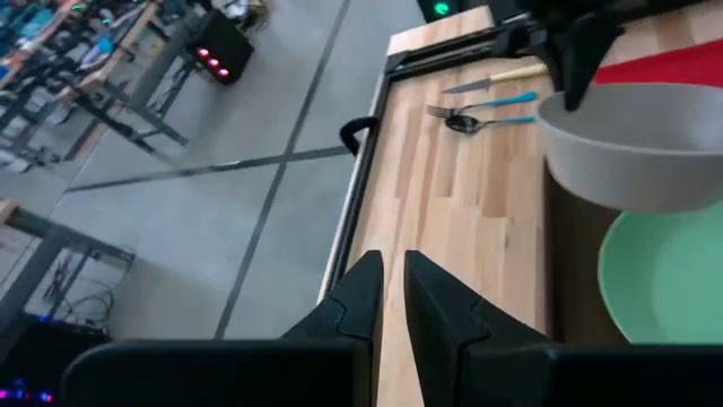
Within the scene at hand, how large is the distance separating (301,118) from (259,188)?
617 millimetres

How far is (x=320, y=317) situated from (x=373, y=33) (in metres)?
3.04

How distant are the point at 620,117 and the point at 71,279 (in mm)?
3320

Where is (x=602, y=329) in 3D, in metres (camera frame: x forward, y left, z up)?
(0.437, -0.288, -0.149)

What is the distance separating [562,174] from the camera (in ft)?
0.98

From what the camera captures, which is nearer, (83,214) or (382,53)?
(382,53)

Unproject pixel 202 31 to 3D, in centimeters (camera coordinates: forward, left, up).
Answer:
(323.3, 143.9, 156.4)

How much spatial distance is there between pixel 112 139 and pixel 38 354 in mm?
3048

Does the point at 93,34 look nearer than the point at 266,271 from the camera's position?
No

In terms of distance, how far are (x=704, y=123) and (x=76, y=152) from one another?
5.28m

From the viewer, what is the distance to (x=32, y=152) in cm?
381.9

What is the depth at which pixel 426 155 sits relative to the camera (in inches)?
28.25

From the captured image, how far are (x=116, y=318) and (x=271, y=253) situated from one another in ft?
4.42

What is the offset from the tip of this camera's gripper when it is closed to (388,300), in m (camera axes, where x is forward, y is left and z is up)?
(0.491, -0.029, -0.134)

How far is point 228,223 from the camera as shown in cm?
244.2

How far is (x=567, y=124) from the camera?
1.168 ft

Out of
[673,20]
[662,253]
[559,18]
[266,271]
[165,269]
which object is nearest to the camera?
[559,18]

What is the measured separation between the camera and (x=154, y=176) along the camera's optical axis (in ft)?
10.98

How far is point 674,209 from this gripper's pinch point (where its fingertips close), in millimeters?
256

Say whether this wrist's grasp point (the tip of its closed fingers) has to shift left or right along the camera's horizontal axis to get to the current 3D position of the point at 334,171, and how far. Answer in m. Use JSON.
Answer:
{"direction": "left", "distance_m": 0.184}

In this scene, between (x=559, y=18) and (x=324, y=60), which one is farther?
(x=324, y=60)

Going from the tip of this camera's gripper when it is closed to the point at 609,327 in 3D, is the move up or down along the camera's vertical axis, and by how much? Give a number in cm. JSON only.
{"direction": "down", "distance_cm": 12.6}

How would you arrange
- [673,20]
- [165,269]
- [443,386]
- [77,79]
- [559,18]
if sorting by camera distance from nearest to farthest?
1. [443,386]
2. [559,18]
3. [673,20]
4. [165,269]
5. [77,79]

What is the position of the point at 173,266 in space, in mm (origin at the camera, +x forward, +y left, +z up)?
(2495, 1309, -409)

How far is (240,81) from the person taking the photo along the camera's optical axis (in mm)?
3511

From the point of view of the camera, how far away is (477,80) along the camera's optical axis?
75.1 centimetres

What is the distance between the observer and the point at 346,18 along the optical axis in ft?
10.25
